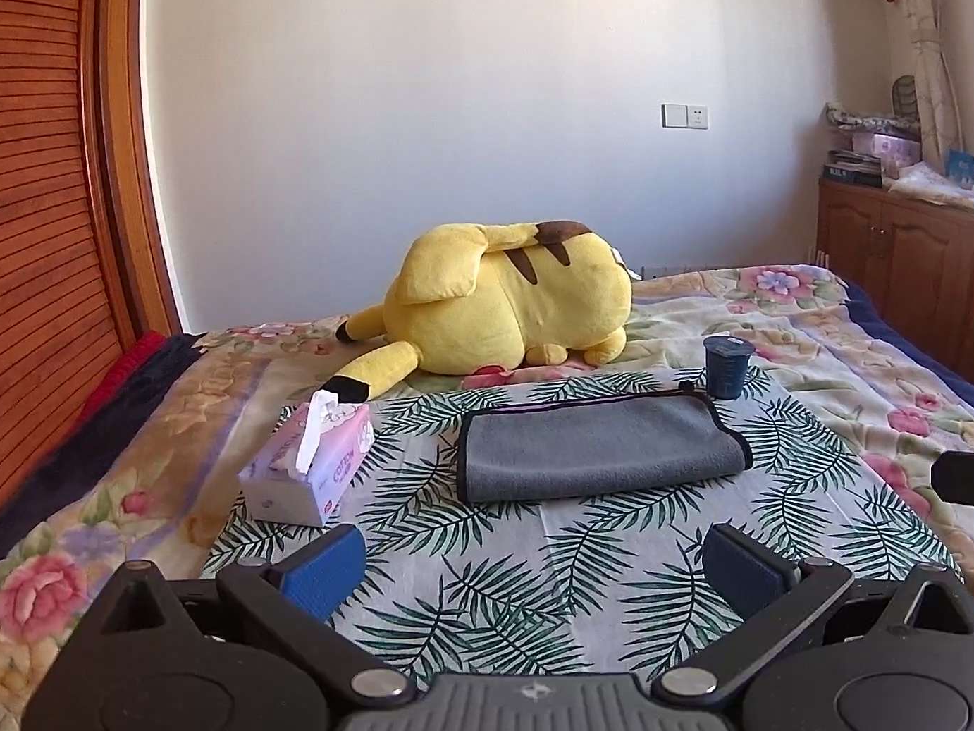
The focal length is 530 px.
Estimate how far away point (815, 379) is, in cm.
70.4
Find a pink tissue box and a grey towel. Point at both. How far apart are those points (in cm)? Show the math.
Pink tissue box: pixel (308, 469), depth ≈ 43.9 cm
Grey towel: pixel (597, 445), depth ≈ 54.1 cm
Offset across the image ≈ 26.8 cm
Depth offset = 54.1 - 43.9 = 10.2 cm
Total distance = sqrt(offset across the image^2 + depth offset^2) = sqrt(26.8^2 + 10.2^2) = 28.7 cm
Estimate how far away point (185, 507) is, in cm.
48.4
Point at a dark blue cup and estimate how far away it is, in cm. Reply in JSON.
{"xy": [727, 367], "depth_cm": 61.3}
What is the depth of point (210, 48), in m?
1.20
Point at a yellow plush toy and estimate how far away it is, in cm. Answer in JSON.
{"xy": [512, 300], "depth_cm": 75.6}
